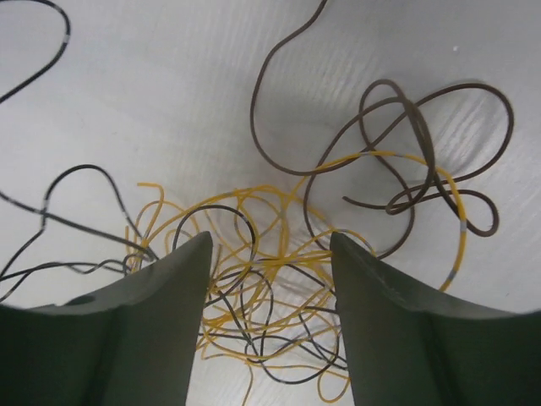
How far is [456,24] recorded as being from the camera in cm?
13.9

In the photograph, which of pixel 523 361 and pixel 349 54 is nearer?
pixel 523 361

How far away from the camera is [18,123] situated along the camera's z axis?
214 millimetres

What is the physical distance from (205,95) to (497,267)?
17.4 centimetres

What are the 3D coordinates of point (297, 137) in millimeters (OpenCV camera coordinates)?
(13, -33, 170)

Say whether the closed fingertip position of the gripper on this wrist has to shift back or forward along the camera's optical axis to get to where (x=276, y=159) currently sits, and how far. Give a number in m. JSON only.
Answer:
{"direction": "forward", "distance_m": 0.027}

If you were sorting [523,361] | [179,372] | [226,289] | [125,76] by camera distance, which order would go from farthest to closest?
1. [226,289]
2. [125,76]
3. [179,372]
4. [523,361]

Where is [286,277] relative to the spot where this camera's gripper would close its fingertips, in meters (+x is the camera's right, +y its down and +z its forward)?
(0.009, 0.027, 0.044)

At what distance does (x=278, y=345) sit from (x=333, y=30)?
0.18m

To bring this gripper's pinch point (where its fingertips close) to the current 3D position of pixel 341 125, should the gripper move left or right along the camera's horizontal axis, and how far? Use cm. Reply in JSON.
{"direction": "right", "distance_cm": 3.5}

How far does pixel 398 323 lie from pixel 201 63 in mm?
154

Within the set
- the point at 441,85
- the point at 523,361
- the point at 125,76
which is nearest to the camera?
the point at 523,361

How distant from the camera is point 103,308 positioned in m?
0.06

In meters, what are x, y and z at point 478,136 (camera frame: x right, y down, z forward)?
(0.093, -0.029, 0.150)

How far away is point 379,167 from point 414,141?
0.02 m

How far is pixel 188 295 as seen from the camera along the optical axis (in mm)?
110

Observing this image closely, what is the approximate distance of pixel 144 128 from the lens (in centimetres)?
19.1

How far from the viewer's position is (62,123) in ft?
0.67

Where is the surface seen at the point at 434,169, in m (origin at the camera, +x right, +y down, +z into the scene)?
(0.077, -0.015, 0.158)

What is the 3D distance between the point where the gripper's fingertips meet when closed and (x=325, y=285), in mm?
57

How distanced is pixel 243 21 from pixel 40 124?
0.489ft

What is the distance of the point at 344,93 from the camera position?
158 mm

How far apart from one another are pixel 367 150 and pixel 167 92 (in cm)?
11.0

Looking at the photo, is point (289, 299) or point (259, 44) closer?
point (259, 44)

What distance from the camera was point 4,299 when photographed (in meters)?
0.29

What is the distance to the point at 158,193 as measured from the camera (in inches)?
7.94
